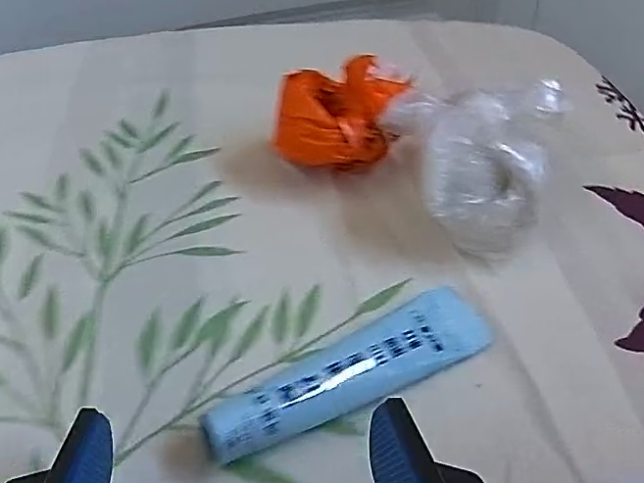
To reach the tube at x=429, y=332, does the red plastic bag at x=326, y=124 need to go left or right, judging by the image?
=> Right.
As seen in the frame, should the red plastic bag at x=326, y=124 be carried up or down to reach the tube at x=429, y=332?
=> Down.
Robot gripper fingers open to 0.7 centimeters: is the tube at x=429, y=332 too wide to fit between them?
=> Yes.
